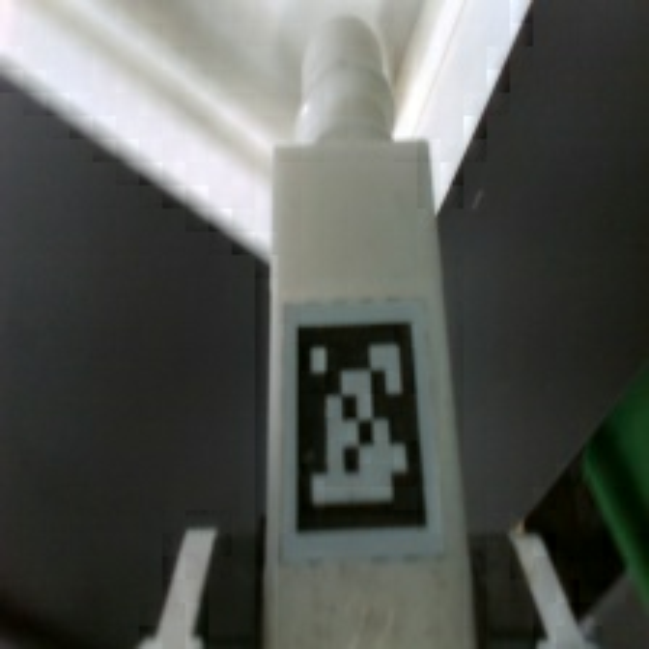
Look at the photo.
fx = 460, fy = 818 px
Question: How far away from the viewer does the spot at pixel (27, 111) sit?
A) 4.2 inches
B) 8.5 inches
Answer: B

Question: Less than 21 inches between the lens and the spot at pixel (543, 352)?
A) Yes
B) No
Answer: A

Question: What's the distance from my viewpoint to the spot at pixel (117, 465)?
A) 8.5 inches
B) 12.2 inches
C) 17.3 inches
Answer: B

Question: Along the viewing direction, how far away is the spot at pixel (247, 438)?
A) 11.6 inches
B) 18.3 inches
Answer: A

